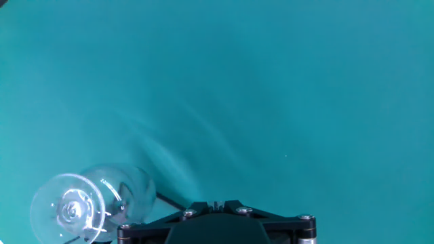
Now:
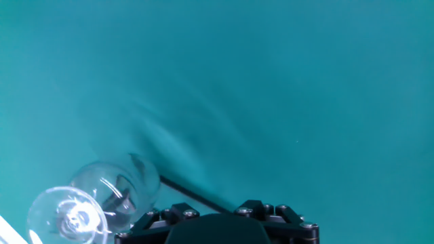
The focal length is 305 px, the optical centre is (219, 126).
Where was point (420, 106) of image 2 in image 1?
[378, 137]
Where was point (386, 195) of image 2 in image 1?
[355, 218]
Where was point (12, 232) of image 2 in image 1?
out of view
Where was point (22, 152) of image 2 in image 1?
[4, 169]
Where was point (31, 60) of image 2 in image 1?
[33, 79]
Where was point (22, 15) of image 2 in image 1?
[32, 38]
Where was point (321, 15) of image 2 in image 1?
[296, 57]
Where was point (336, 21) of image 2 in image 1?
[308, 63]
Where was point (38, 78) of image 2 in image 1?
[37, 96]
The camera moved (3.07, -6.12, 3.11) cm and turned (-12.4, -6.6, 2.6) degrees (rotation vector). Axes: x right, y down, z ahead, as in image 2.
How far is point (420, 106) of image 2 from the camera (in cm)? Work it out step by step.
In image 1: (378, 137)
Lens distortion: small
Corrected for the turn = (378, 137) rotated by (12.4, 6.6, -2.6) degrees = (428, 60)
Disparity in y = 60 − 106 = -46 px
Pixels from centre = 60 − 126 = -66 px
Depth = (focal length × move down − pixels from centre × move ahead) / disparity = (305 × (-6.12) − (-66) × 3.11) / (-46) = (-1866.6 − (-205.26)) / (-46) = -1661.34 / (-46) = 36.1 cm
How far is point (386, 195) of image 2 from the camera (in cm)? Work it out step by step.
In image 1: (355, 218)
Lens distortion: small
Corrected for the turn = (355, 218) rotated by (12.4, 6.6, -2.6) degrees = (396, 146)
Disparity in y = 146 − 195 = -49 px
Pixels from centre = 146 − 126 = 20 px
Depth = (focal length × move down − pixels from centre × move ahead) / disparity = (305 × (-6.12) − 20 × 3.11) / (-49) = (-1866.6 − 62.2) / (-49) = -1928.8 / (-49) = 39.4 cm
